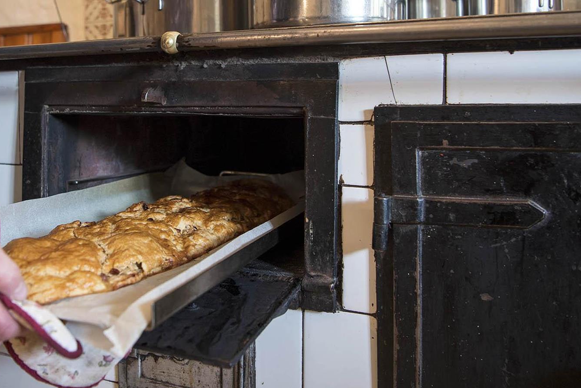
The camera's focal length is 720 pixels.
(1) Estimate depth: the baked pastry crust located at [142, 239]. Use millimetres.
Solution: 909
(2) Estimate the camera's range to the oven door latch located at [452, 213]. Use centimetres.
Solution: 87
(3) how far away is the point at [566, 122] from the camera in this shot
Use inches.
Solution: 33
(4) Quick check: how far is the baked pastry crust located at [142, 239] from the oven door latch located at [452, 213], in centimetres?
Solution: 38
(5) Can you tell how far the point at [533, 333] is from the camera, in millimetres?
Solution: 863
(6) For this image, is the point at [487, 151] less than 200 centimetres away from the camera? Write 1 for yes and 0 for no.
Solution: 1
